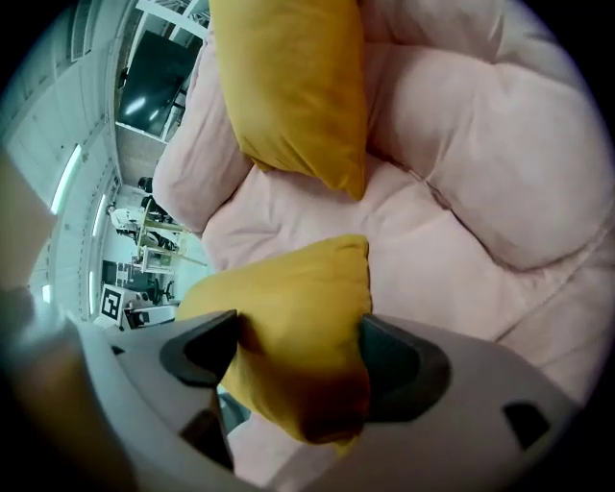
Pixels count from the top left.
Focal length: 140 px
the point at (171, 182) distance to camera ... 21 cm
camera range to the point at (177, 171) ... 20 cm
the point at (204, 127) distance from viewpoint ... 17 cm
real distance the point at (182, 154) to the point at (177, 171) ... 3 cm
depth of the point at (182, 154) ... 19 cm
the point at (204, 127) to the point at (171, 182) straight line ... 12 cm
